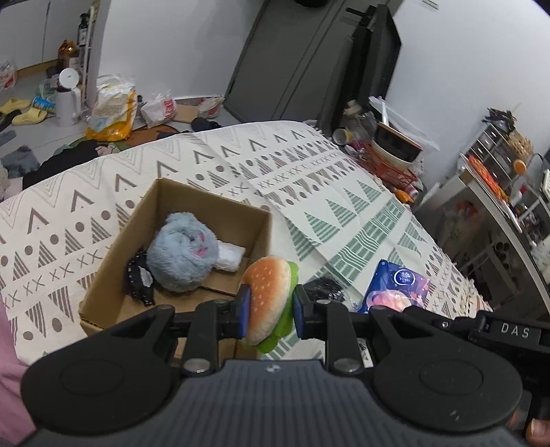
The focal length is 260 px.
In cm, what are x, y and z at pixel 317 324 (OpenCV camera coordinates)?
(1.8, 3.8, 9.7)

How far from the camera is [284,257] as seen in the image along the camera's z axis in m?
0.400

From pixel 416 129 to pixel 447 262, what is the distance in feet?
1.579

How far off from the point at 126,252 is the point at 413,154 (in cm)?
75.5

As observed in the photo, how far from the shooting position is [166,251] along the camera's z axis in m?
0.252

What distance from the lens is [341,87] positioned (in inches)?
30.29

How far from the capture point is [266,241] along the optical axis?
0.285 meters

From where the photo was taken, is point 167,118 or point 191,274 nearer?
point 191,274

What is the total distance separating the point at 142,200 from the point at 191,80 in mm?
1380

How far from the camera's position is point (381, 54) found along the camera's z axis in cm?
67.1

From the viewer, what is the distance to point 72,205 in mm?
300

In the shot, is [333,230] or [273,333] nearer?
[273,333]

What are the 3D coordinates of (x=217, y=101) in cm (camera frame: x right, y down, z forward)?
(-33.8, -77.9, 141.0)

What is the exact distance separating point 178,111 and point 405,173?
4.041 feet

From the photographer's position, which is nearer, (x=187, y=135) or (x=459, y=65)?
(x=187, y=135)

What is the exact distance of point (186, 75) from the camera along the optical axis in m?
1.233

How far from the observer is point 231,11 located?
104.7 centimetres

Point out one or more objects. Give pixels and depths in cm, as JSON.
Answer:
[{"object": "patterned cloth", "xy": [309, 178], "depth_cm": 56.5}, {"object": "dark packet", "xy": [325, 287], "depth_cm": 34.0}, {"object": "plush hamburger", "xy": [268, 301], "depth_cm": 12.3}, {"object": "open cardboard box", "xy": [120, 261], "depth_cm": 22.5}, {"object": "fluffy grey-blue plush", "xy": [184, 256], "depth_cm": 25.8}, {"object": "blue tissue pack", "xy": [395, 287], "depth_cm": 18.0}]
